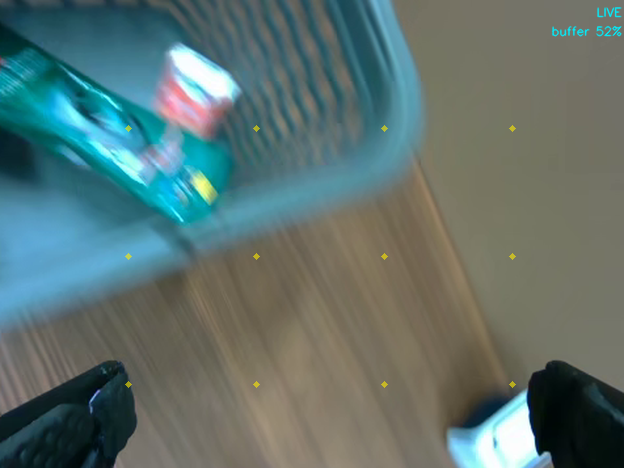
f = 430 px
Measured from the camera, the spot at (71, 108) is 0.375 meters away.
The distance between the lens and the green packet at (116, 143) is 0.382 meters.
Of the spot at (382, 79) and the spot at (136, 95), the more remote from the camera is the spot at (136, 95).
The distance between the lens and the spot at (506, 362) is 0.657 meters.
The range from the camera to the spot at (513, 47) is 0.464 meters.
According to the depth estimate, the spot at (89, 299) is 0.418 meters from the camera.
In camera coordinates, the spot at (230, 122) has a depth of 0.433 meters.
